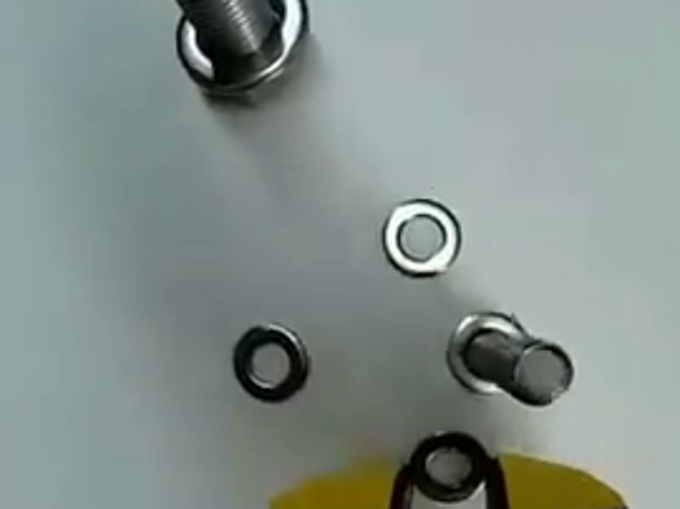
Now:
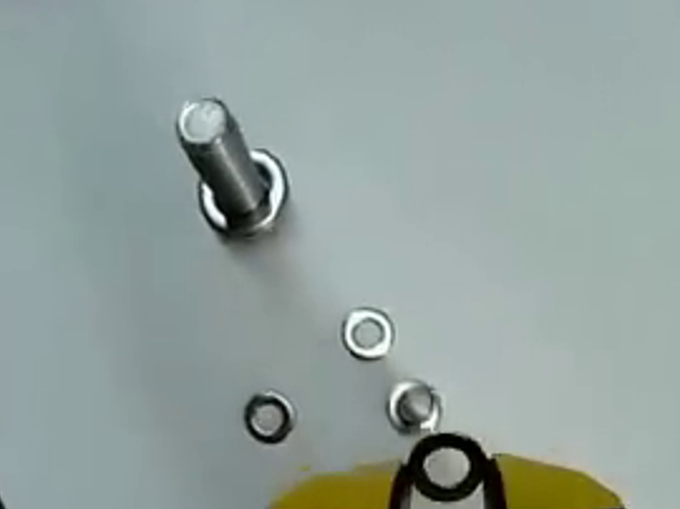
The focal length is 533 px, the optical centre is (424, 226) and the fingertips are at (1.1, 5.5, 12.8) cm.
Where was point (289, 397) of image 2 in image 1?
[298, 333]
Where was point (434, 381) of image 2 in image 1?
[514, 311]
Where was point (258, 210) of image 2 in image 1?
[262, 51]
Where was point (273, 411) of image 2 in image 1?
[277, 355]
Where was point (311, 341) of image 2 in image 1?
[336, 251]
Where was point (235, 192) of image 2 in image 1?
[225, 20]
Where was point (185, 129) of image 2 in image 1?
out of view
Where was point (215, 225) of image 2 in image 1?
[199, 77]
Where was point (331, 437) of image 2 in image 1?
[359, 393]
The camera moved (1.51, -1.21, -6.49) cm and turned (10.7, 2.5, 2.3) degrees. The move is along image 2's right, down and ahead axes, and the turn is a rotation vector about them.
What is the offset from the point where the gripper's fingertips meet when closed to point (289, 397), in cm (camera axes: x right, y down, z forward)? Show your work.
Same point in image 1: (298, 333)
Lens distortion: too large to triangulate
Depth ≈ 18.6 cm
Right of the camera ≈ -5.0 cm
Down from the camera ≈ 6.3 cm
Offset = (right, down, depth) - fingertips = (-5.0, 6.3, 18.6) - (1.1, 5.5, 12.8) = (-6.1, 0.8, 5.8) cm
Would the fingertips close on that exact spot? no
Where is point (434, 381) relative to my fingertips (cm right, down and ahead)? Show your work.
Same point in image 1: (514, 311)
Lens distortion: small
Without the rotation = (514, 311) rotated by (-10.7, -2.5, -2.3) degrees = (499, 413)
Parallax in x = 499 - 434 = 65 px
Pixels from centre = 499 - 424 = 75 px
Depth = (focal length · move right - pixels from centre · move ahead) / parallax = (533 · 1.51 - 75 · (-6.49)) / 65 = (804.83 - (-486.75)) / 65 = 1291.58 / 65 = 19.9 cm
Right of the camera = (x - centre x) · depth / focal length = (434 - 424) · 19.9 / 533 = 0.4 cm
Down from the camera = (y - centre y) · depth / focal length = (381 - 226) · 19.9 / 533 = 5.8 cm
Offset = (right, down, depth) - fingertips = (0.4, 5.8, 19.9) - (1.1, 5.5, 12.8) = (-0.7, 0.3, 7.1) cm
Would the fingertips close on that exact spot? no
